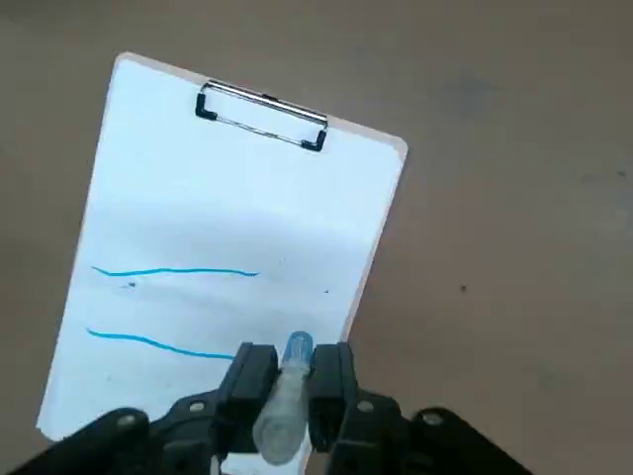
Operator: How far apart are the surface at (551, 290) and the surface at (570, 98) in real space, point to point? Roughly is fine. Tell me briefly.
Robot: Straight line: 16cm.
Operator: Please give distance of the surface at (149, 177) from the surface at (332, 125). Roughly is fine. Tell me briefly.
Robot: ~14cm
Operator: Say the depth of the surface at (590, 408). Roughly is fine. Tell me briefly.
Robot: It's 35cm away.
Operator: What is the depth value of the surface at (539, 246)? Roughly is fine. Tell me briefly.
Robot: Around 32cm.
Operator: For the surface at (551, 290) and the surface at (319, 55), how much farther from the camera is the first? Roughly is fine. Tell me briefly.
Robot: Close to 5cm.
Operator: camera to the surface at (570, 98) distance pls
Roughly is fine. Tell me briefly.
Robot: 30cm or so.
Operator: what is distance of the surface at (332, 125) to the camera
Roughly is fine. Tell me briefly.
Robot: 29cm or so.
